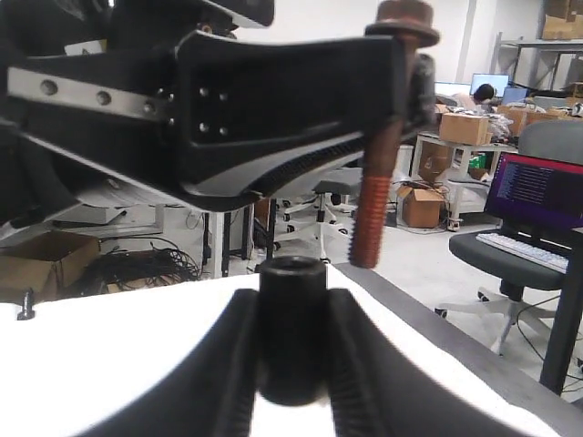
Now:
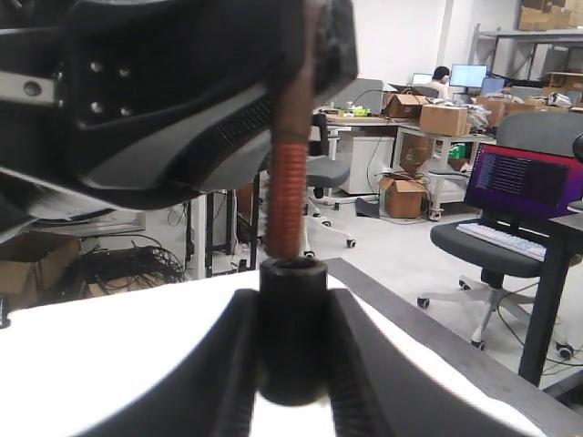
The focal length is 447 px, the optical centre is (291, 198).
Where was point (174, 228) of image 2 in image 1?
[192, 231]
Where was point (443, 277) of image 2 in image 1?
[461, 288]
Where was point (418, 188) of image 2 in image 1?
[437, 197]
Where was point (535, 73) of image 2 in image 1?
[558, 83]
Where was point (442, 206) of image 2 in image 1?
[461, 216]
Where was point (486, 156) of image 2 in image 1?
[508, 165]
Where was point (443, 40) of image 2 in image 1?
[464, 49]
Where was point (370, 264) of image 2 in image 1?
[386, 272]
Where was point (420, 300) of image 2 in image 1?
[437, 311]
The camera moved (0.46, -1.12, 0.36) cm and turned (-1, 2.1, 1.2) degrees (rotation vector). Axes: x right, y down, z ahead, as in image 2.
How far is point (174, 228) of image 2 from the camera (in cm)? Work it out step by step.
In image 1: (192, 231)
Lens distortion: small
With the camera's turn undone = (192, 231) rotated by (1, -2.1, -1.2) degrees = (175, 226)
Shift in y = 226 - 228 = -2 px, too small to triangulate
Depth ≈ 301.3 cm
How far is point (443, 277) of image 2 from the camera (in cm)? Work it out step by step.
In image 1: (461, 288)
Lens distortion: small
With the camera's turn undone = (461, 288) rotated by (1, -2.1, -1.2) degrees = (444, 275)
Shift in y = 275 - 277 = -2 px, too small to triangulate
Depth ≈ 255.4 cm
